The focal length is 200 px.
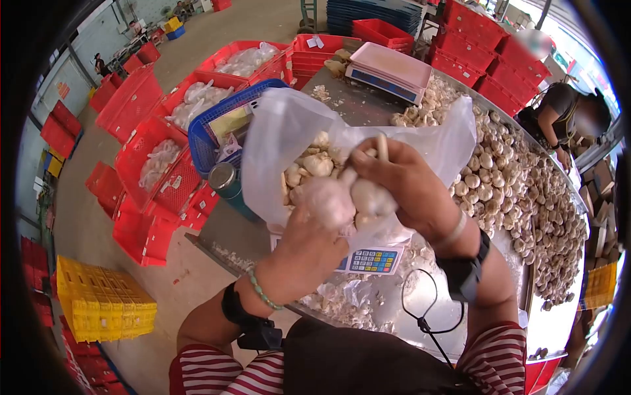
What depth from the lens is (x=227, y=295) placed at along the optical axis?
21.6 centimetres

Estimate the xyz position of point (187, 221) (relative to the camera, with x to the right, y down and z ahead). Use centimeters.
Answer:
(-78.9, 13.2, 97.9)

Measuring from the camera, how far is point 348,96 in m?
0.755

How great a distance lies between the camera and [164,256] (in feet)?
4.122

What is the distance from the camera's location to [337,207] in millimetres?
185

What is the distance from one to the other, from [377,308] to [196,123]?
758 mm

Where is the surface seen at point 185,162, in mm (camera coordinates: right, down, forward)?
(-688, -182, 825)

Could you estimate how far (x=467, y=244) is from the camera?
0.169m

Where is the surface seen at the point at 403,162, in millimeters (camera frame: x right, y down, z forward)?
(79, -36, 185)

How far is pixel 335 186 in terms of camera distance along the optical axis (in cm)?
19.0

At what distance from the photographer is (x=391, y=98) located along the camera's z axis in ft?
2.463

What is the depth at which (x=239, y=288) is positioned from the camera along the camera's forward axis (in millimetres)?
215

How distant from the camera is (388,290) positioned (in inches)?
19.90
